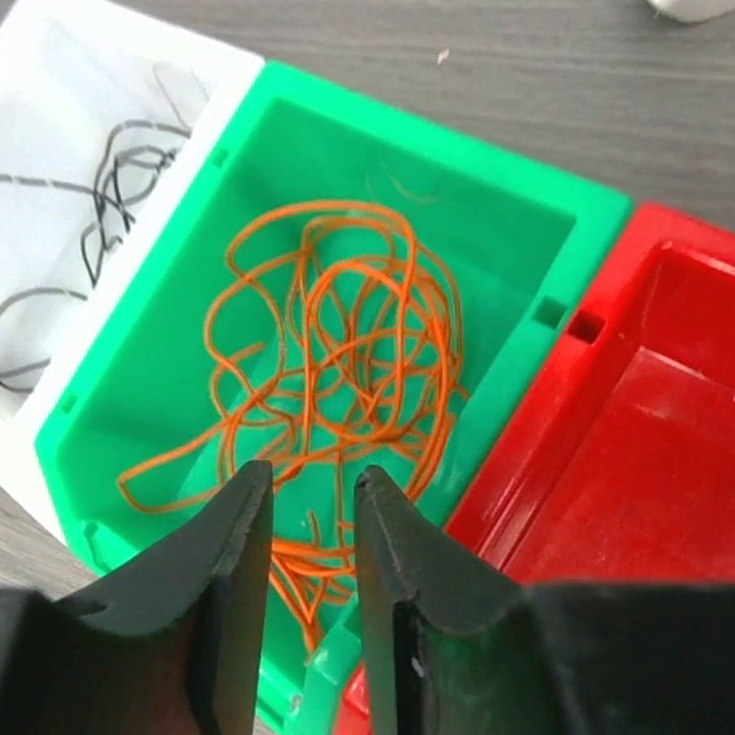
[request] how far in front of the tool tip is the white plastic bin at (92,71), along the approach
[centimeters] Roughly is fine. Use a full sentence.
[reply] In the pointing direction, the distance still to close between the jaws and the white plastic bin at (92,71) is 21 centimeters.
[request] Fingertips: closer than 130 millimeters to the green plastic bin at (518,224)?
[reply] Yes.
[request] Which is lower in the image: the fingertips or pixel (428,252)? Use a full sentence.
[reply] The fingertips are lower in the image.
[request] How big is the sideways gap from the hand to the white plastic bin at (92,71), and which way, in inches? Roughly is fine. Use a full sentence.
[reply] The side-to-side move that centers the gripper on the white plastic bin at (92,71) is 4 inches left.
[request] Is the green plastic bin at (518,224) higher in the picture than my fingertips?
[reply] Yes.
